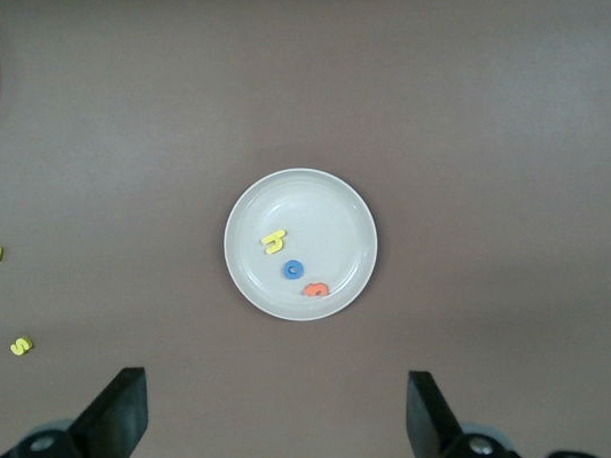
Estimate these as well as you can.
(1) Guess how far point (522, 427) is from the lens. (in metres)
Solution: 0.607 m
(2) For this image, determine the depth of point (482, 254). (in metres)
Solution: 0.587 m
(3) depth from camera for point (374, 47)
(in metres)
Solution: 0.568 m
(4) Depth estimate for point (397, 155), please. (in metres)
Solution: 0.580 m
